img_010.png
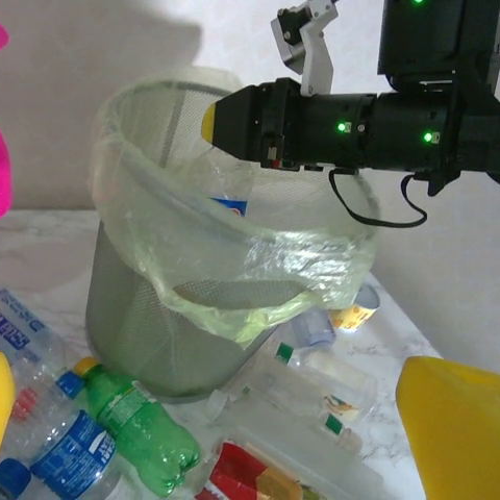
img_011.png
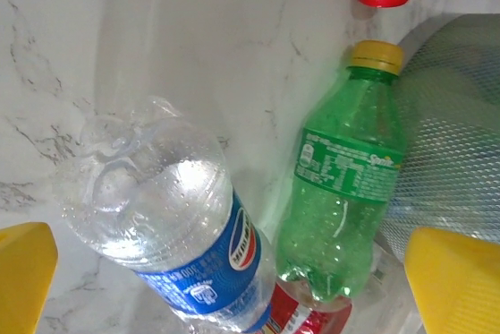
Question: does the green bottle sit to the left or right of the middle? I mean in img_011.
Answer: Right

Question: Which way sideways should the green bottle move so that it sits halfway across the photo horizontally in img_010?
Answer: Right

